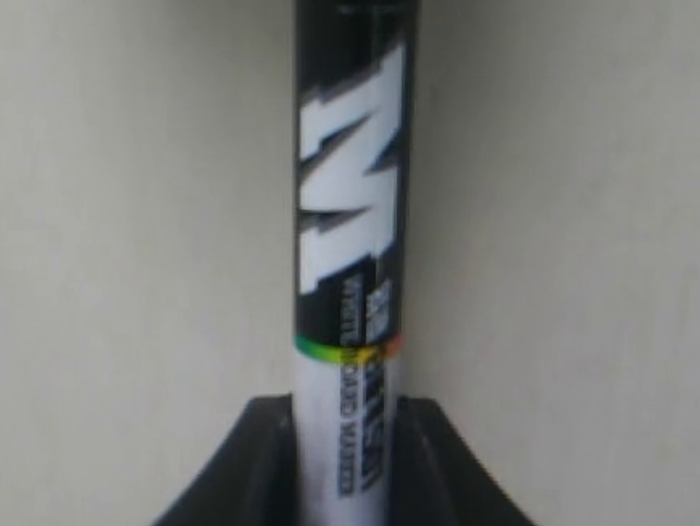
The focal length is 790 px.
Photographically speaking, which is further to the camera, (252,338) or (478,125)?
(252,338)

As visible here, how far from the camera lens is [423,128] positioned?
116 millimetres

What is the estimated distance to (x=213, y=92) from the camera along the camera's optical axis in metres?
0.126

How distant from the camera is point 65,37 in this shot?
0.132 meters

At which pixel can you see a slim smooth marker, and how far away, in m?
(350, 187), 0.088 m

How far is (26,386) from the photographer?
0.165m

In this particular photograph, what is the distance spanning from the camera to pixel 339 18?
81mm

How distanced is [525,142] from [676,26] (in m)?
0.024

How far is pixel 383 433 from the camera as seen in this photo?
0.340ft

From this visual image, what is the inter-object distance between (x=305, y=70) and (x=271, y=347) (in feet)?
0.217

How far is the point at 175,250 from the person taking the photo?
140 mm

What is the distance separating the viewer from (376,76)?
0.084 metres

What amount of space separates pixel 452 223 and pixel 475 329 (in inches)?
0.70

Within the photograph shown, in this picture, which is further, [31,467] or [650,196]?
[31,467]

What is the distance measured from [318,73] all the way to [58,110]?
72 millimetres

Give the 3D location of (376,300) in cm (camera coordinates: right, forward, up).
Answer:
(0.3, 9.5, -0.5)

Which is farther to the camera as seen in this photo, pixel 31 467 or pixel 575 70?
pixel 31 467

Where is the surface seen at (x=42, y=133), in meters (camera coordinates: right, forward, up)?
(-0.055, 0.141, 0.023)
